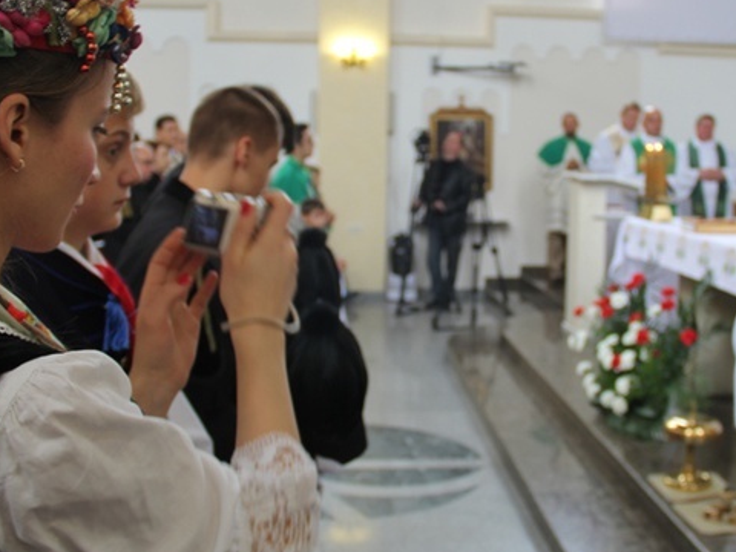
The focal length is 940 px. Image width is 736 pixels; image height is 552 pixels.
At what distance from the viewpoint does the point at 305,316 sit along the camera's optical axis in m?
2.20

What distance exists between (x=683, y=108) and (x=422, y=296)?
3.81 m

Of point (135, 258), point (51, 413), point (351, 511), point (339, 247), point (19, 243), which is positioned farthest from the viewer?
point (339, 247)

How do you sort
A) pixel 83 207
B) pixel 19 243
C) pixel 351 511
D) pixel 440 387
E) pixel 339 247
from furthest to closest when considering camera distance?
pixel 339 247, pixel 440 387, pixel 351 511, pixel 83 207, pixel 19 243

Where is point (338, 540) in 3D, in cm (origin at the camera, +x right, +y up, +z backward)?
(-11, -102, -366)

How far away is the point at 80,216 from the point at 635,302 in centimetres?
329

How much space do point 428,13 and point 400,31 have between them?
386mm

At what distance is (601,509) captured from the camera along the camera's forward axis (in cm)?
370

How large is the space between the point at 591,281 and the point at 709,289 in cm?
218

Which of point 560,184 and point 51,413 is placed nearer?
point 51,413

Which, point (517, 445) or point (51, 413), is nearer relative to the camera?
point (51, 413)

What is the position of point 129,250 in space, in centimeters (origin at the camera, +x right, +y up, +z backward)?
(-51, 6, -206)

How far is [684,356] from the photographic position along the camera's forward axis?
13.4ft

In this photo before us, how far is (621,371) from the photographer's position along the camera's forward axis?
4.33 meters

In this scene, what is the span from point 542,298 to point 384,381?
11.9 feet

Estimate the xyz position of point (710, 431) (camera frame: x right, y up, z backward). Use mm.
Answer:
(1309, -595, -3544)

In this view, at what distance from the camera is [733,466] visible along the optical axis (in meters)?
3.85

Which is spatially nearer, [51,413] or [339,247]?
[51,413]

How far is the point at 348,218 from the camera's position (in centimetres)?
1038

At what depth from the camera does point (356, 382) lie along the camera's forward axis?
208 cm

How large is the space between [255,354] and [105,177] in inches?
33.4

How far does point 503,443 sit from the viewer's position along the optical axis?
15.3ft

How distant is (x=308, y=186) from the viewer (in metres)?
7.50
